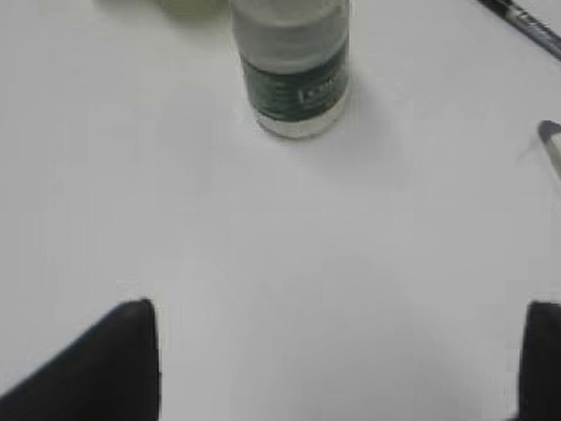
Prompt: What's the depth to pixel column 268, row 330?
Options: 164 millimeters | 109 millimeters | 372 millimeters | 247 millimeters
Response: 372 millimeters

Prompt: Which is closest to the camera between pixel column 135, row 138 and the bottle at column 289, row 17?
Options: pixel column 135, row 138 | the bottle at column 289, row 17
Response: the bottle at column 289, row 17

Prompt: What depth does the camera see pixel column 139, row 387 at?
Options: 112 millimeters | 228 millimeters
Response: 112 millimeters

